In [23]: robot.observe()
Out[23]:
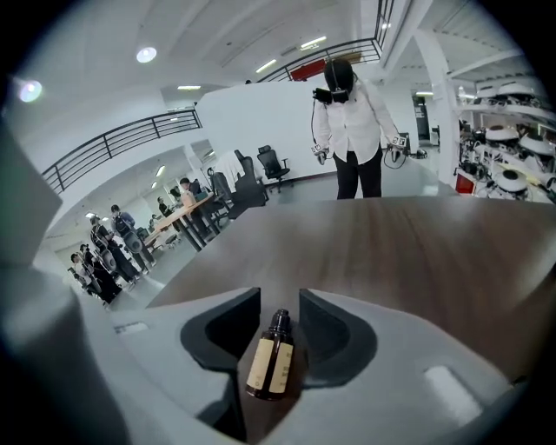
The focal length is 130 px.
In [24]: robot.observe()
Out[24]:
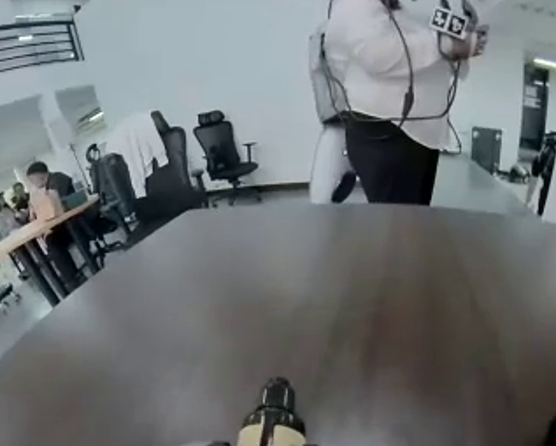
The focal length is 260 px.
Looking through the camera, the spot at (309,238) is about thirty-two centimetres away.
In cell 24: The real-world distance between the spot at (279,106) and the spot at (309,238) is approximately three hundred twenty-eight centimetres.
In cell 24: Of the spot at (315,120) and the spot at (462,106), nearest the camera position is the spot at (315,120).
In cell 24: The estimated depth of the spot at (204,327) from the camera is nineteen centimetres.
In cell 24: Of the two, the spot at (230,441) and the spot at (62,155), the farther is the spot at (62,155).
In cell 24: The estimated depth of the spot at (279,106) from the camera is three hundred twenty-eight centimetres.
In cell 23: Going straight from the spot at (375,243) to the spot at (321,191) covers two hundred thirty-three centimetres.
